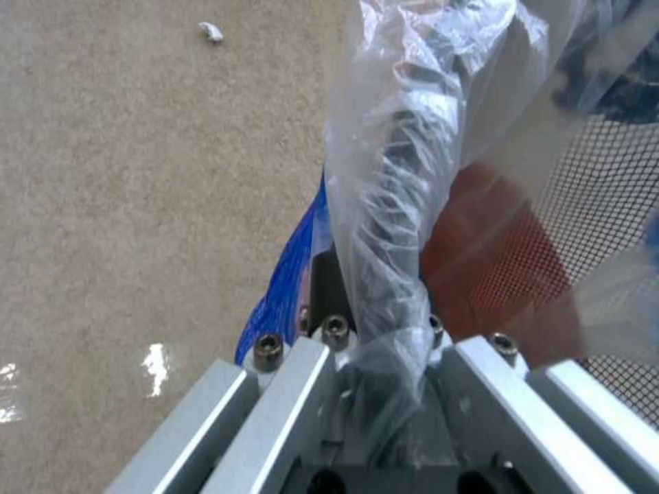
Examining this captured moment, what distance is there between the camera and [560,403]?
0.240 ft

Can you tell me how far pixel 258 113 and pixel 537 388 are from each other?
0.489 metres

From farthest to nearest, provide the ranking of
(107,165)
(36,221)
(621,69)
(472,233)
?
(107,165), (36,221), (472,233), (621,69)

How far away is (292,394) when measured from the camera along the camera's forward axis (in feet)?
0.241

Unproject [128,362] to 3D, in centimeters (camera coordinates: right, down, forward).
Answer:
(-21.5, 9.2, 35.6)

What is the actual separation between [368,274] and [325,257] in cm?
2.5

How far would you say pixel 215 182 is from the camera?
0.453 metres

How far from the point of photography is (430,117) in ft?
0.313

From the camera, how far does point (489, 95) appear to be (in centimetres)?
11.6

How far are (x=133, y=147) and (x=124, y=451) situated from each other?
0.921 feet

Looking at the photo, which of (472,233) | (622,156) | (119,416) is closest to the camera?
(622,156)

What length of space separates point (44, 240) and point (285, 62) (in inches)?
14.97

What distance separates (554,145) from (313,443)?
166mm

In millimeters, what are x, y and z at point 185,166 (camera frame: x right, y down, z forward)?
(-193, -82, 450)

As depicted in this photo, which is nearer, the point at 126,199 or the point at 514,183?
the point at 514,183

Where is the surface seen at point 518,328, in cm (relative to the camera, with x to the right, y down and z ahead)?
(12.6, 4.0, 22.3)

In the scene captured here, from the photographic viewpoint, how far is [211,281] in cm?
40.6

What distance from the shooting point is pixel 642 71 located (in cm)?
13.7

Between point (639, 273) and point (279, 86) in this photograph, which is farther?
point (279, 86)

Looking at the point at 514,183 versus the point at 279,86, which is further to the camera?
the point at 279,86

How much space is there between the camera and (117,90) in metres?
0.465

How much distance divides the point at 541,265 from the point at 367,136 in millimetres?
167

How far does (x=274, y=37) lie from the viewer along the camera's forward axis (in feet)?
1.869
